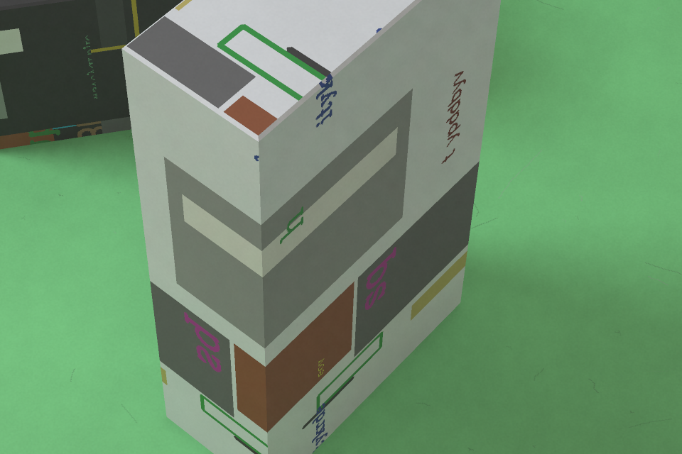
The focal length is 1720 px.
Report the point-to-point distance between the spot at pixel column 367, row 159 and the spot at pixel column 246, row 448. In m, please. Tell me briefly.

That's roughly 0.111 m.

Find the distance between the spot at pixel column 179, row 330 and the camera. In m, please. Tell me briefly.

The spot at pixel column 179, row 330 sits about 0.474 m away.

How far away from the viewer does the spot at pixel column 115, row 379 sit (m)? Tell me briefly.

Around 0.533 m.

